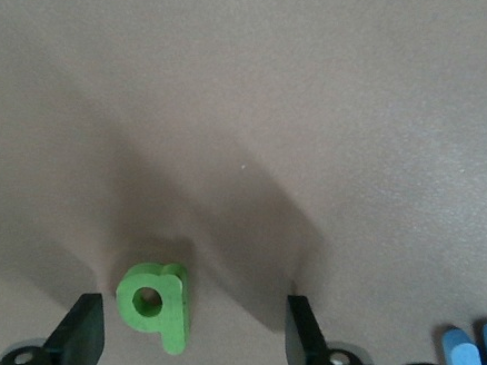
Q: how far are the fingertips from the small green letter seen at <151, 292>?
I'd put it at 2.4 centimetres.
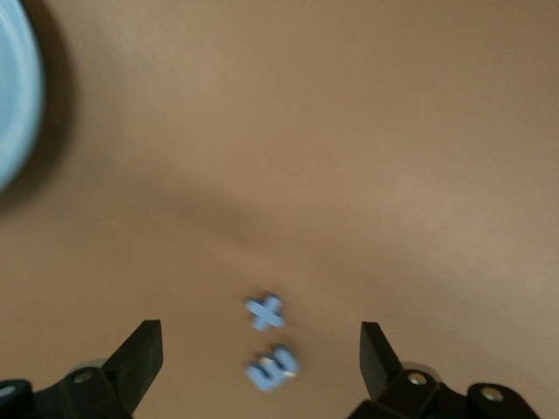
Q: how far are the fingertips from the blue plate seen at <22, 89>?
I'd put it at 22.6 centimetres.
